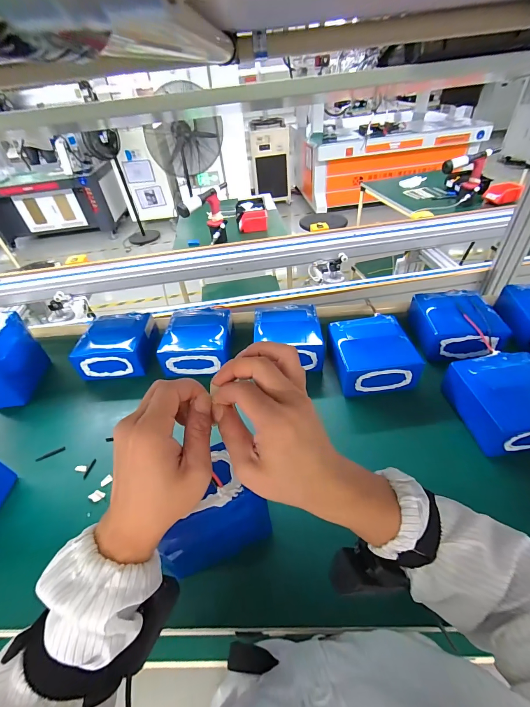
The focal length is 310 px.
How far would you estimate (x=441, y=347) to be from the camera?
0.610m

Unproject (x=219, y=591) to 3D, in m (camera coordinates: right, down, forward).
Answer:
(-0.060, 0.315, 0.414)

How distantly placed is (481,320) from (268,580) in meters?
0.568

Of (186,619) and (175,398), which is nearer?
(175,398)

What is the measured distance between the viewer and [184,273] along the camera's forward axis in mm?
1561

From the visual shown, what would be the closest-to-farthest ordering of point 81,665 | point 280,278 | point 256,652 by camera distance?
point 81,665
point 256,652
point 280,278

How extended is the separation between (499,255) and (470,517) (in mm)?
992

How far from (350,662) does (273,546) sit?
0.158 meters

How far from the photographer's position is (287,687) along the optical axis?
0.303 m

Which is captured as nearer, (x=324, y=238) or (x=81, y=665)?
(x=81, y=665)

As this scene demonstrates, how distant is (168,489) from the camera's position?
21.7cm

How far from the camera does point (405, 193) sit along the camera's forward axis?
1624mm

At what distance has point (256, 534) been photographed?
0.442 m

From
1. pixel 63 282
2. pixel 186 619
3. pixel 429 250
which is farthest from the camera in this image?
pixel 63 282

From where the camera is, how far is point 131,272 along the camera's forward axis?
1485mm

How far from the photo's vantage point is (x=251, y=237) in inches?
62.71

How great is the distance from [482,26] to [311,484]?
65.5cm

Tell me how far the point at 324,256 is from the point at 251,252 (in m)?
0.329

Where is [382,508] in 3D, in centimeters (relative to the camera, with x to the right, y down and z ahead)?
(9.4, 12.5, 25.1)

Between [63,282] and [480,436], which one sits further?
[63,282]

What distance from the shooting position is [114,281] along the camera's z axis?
1.525 m

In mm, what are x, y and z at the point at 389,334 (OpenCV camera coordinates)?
(239, -37, 596)

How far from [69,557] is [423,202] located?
183.5cm
